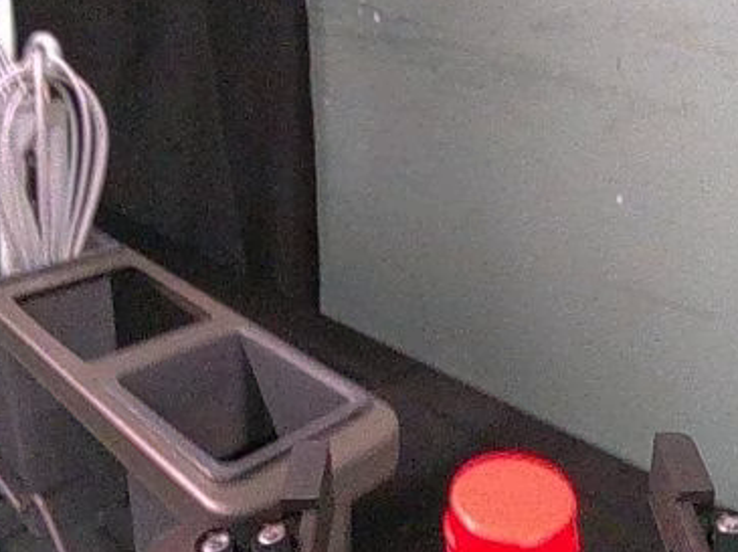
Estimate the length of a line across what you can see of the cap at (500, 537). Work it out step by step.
True span ≈ 3.1 cm
Opposite edges: (443, 537), (581, 537)
Span in the image = 581 − 443 = 138 px
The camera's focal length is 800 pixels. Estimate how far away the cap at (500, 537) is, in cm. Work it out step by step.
Distance from the camera = focal length × true span / span in the image = 800 × 3.1 / 138 = 18.0 cm
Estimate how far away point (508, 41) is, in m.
0.805
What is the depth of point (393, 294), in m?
1.001
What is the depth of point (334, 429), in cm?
21.7
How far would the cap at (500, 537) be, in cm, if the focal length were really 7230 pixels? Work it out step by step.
Distance from the camera = focal length × true span / span in the image = 7230 × 3.1 / 138 = 162.4 cm
